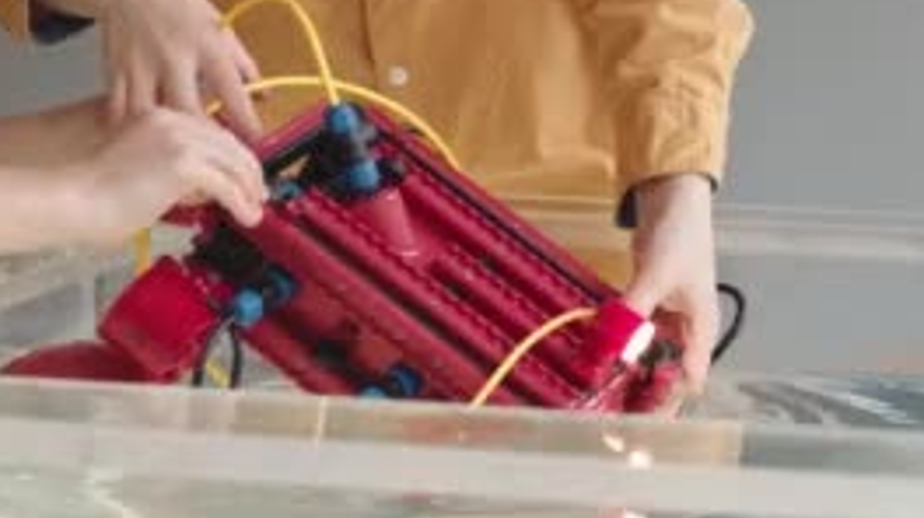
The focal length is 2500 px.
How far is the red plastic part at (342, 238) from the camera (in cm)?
122.8
